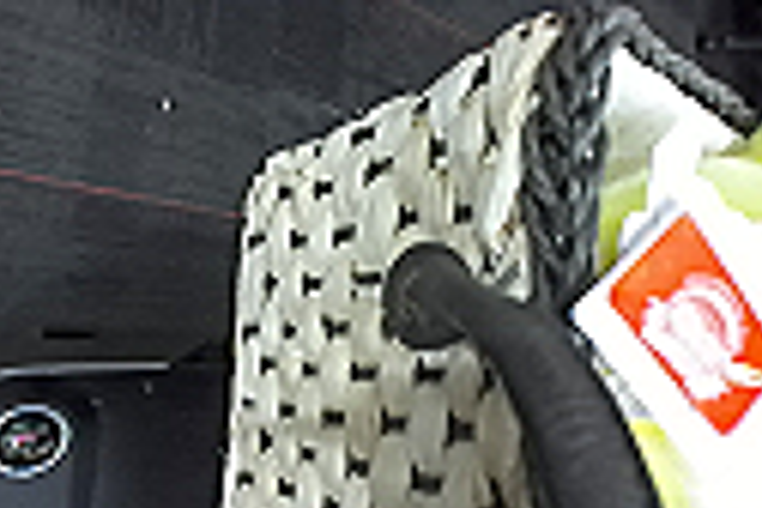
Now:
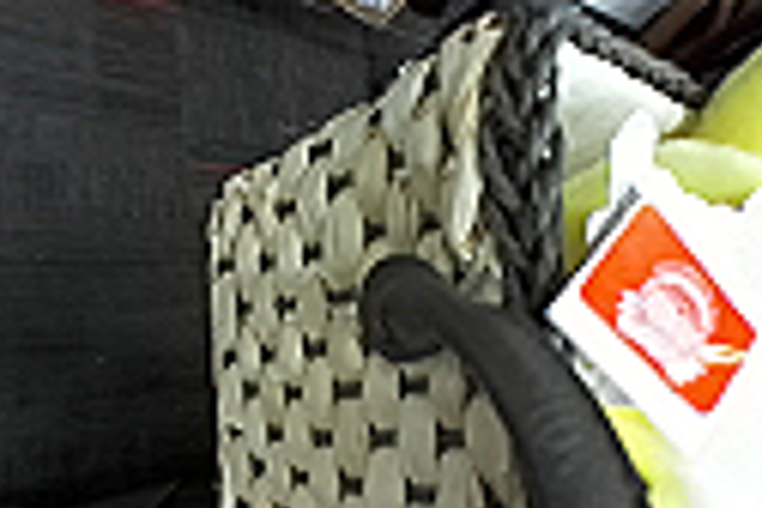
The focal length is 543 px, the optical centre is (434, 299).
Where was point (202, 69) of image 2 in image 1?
out of view
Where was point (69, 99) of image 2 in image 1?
out of view
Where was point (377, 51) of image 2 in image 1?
out of view
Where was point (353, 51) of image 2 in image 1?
out of view
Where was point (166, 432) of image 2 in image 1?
[194, 286]
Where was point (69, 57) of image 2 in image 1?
out of view
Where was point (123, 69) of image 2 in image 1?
out of view
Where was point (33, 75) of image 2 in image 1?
out of view
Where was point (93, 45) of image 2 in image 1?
out of view
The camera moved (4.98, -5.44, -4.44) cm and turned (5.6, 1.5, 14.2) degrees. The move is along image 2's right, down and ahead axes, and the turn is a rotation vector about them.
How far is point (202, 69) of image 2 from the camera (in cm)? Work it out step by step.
Match in image 1: out of view, so can't triangulate
Depth ≈ 96.1 cm
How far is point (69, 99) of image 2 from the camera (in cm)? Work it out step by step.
Match in image 1: out of view, so can't triangulate
Depth ≈ 81.3 cm
